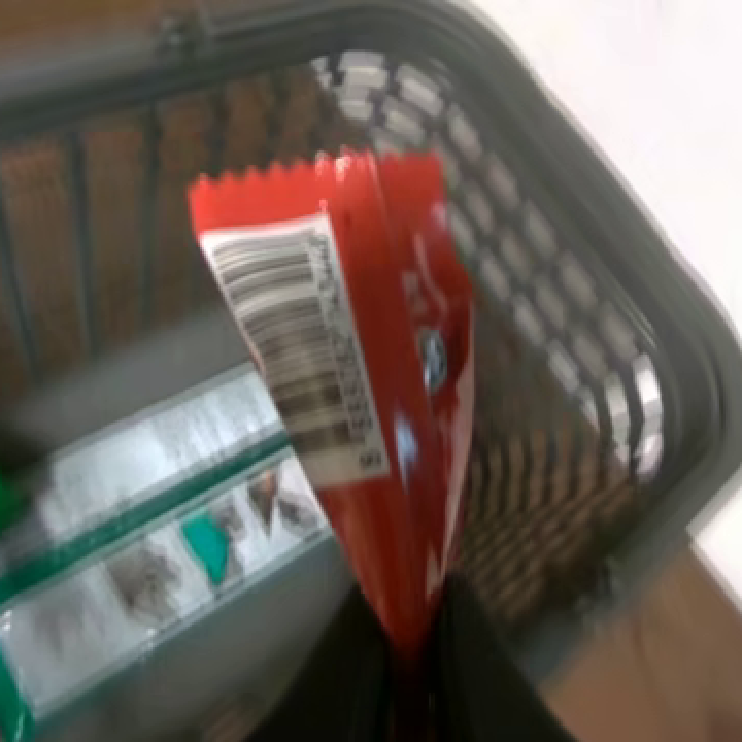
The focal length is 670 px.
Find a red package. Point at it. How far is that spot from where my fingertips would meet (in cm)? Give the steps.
Where the fingertips would meet: pixel (396, 608), depth ≈ 9.5 cm
Red package: pixel (326, 244), depth ≈ 7.7 cm
Ahead = object depth - fingertip depth = 7.7 - 9.5 = -1.8 cm
Right of the fingertips ≈ -0.8 cm
Down from the fingertips ≈ -4.8 cm
Total distance = sqrt(ahead^2 + right^2 + down^2) = sqrt((-1.8)^2 + (-0.8)^2 + (-4.8)^2) = 5.2 cm
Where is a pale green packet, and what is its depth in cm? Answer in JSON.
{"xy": [52, 629], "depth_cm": 37.4}
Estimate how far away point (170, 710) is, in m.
0.388
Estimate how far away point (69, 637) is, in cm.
37.4
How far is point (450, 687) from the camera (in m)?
0.064
